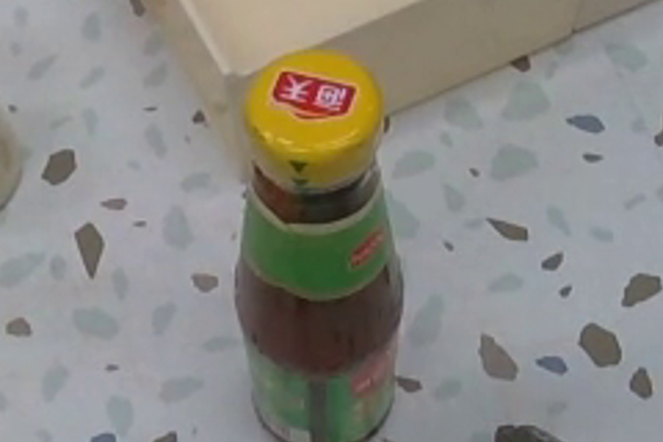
Q: how wide the yellow cap @ 313,111 is?
A: Approx. 3.1 centimeters
Q: Could you estimate how far the yellow cap @ 313,111 is from the camera?
A: Approx. 25.0 centimeters
